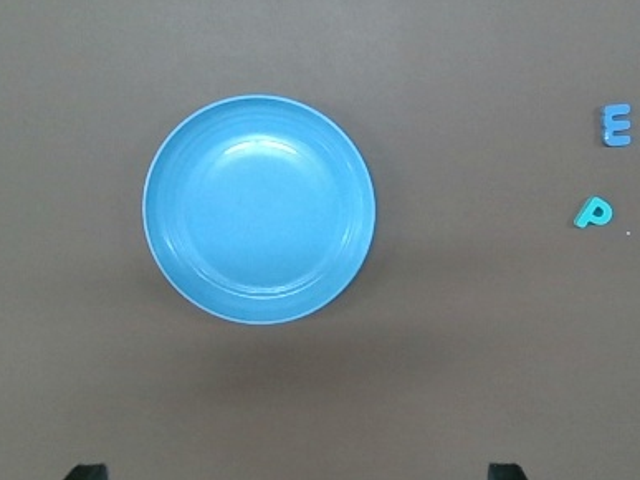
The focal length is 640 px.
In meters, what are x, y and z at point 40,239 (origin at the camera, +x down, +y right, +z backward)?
(-0.001, -0.247, -0.574)

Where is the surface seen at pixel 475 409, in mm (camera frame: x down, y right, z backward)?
(164, 150, -614)

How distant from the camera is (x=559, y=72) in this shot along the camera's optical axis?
1.825ft

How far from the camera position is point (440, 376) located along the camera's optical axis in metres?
0.607

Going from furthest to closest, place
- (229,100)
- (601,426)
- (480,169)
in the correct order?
(601,426)
(480,169)
(229,100)

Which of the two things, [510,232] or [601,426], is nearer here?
[510,232]

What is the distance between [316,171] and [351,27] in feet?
0.414

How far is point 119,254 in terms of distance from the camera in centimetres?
57.8

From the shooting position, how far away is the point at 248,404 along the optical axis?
0.607 m

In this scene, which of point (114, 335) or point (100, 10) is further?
point (114, 335)

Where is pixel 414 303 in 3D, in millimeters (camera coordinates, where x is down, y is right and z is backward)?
(59, 88, -593)

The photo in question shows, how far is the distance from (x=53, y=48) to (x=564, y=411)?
57.2 centimetres

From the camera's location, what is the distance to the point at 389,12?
544 millimetres

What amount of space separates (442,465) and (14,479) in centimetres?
41.1

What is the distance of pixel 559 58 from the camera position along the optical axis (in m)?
0.554

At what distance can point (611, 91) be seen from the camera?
0.560m

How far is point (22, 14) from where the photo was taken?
538 mm

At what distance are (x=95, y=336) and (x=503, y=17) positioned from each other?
462 mm

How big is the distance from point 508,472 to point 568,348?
19.73 inches

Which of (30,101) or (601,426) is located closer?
(30,101)

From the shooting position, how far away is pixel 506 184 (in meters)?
0.574

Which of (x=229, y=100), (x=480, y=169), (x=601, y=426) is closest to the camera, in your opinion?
(x=229, y=100)

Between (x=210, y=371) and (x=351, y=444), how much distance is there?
15.2 cm
